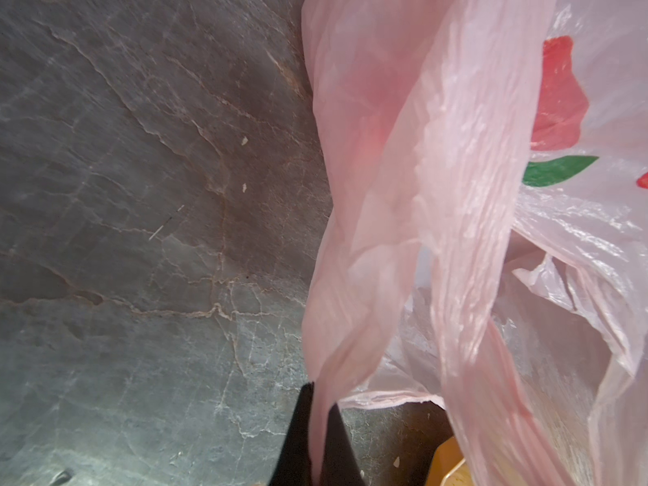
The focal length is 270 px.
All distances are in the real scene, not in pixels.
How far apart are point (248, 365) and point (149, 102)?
154 millimetres

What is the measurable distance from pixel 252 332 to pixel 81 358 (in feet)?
0.277

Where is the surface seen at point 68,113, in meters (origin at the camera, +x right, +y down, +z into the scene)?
(-0.120, -0.057, 0.125)

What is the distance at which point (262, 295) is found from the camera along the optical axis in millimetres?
182

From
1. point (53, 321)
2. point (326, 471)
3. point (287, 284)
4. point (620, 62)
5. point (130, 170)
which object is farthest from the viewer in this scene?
point (287, 284)

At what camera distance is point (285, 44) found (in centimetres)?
20.6

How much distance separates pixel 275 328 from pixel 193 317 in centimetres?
5.4

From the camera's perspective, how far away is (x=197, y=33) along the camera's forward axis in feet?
0.541

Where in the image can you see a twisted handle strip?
[351, 329]

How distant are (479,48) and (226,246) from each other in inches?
5.86

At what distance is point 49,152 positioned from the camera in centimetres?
12.0

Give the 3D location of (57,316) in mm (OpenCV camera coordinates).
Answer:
(-119, 31, 119)

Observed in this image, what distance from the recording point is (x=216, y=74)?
17.1 centimetres

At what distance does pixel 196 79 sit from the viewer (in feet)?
0.535

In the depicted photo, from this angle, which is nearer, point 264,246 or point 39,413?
point 39,413

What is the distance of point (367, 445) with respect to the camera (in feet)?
0.770

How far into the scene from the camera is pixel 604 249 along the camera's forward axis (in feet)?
0.413

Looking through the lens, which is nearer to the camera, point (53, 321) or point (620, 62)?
point (620, 62)
